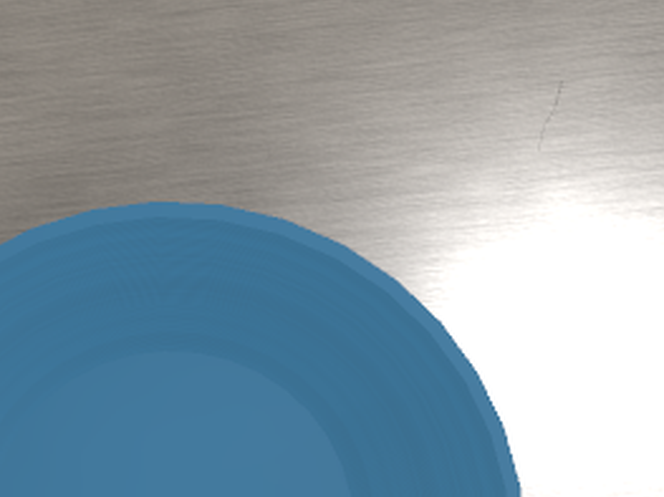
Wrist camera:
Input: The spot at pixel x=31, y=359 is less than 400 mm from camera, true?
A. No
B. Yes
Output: B
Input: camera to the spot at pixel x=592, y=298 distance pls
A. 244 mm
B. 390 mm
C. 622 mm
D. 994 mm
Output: A
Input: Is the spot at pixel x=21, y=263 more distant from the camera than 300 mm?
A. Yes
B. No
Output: B
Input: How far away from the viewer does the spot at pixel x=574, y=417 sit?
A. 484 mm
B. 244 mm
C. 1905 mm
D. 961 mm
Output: B
